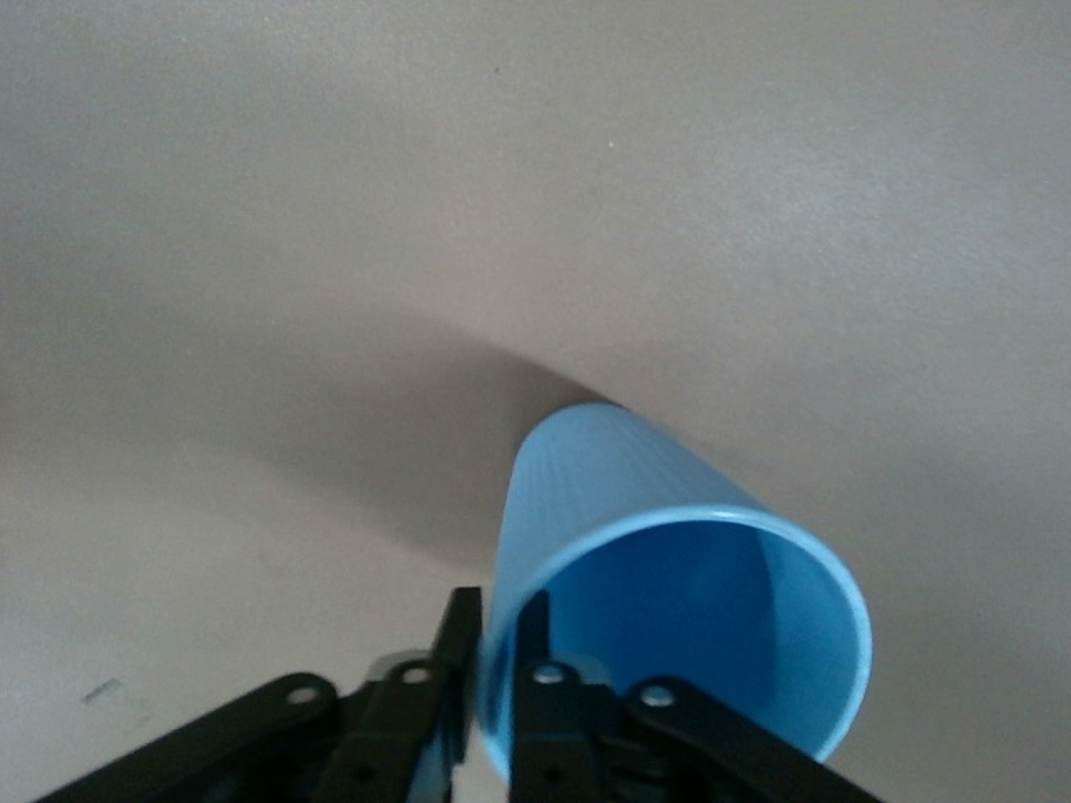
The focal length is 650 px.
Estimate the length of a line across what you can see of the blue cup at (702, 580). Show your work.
True span ≈ 7.6 cm
Endpoints: (494, 593), (850, 572)
Span in pixels = √((850 − 494)² + (593 − 572)²) = 357 px
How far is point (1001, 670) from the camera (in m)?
0.256
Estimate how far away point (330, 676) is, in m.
0.253
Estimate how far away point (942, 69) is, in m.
0.186
